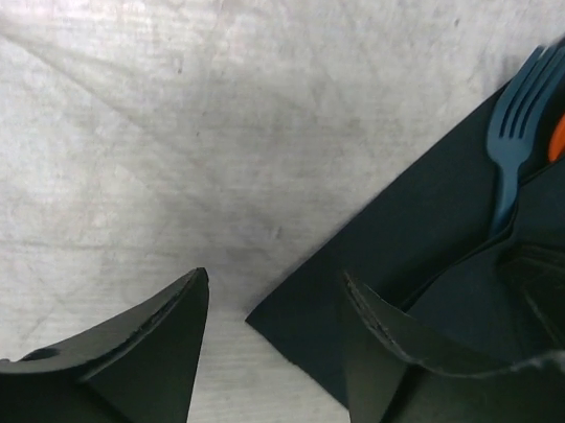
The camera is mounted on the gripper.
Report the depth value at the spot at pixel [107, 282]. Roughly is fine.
0.16 metres or so.
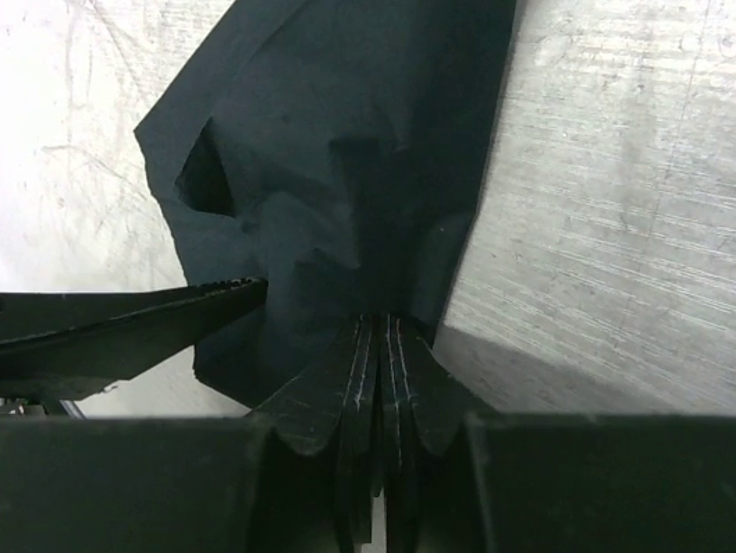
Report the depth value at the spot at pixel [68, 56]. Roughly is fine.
0.30 metres or so.
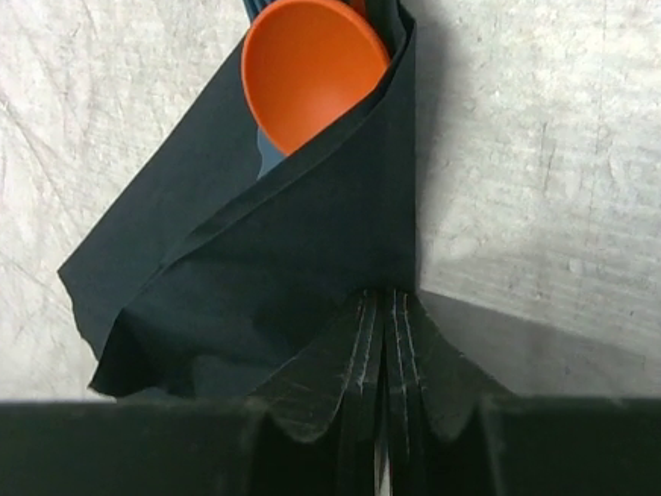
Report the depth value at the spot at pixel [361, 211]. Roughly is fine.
0.14 metres or so.
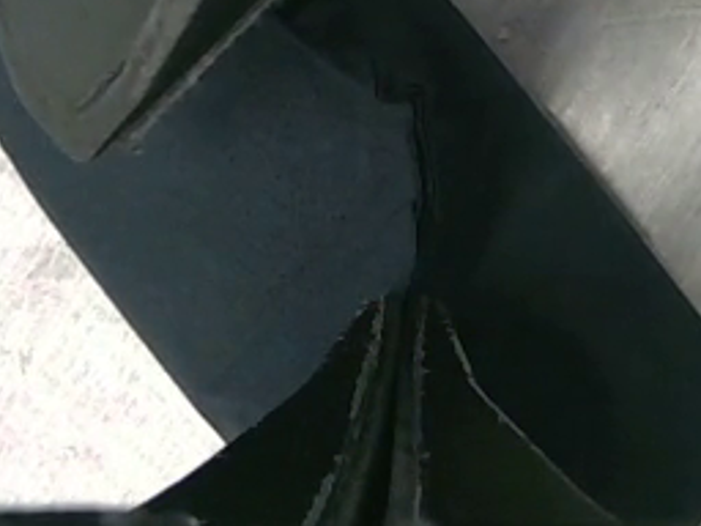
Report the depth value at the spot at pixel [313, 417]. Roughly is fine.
0.10 metres or so.
